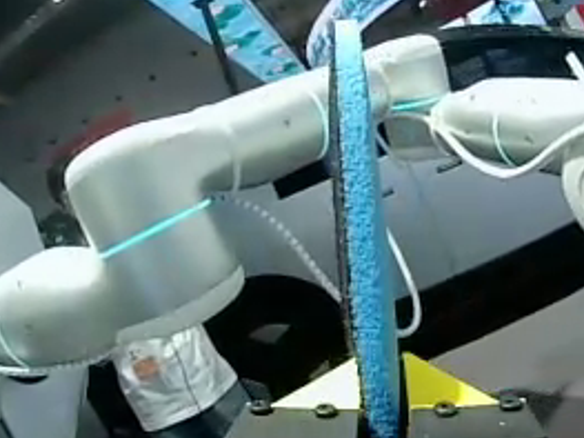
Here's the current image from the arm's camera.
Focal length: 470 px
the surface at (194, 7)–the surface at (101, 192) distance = 6.4 metres
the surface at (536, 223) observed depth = 2.5 metres
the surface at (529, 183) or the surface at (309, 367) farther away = the surface at (309, 367)
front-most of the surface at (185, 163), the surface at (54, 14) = the surface at (185, 163)
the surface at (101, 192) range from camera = 0.4 metres
